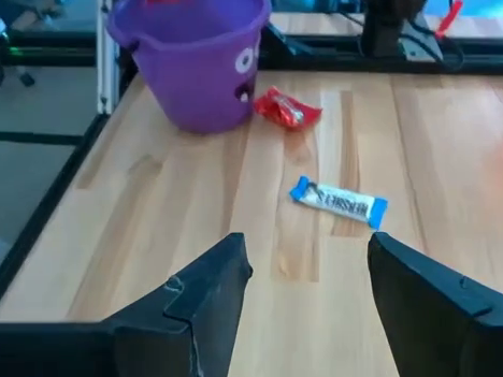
Query: Is the purple bucket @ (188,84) on the gripper's right or left side?
Result: Left
Query: I need the approach-axis distance from the fingertips to the purple bucket. (Unit: m) No need to be exact.
Result: 0.27 m
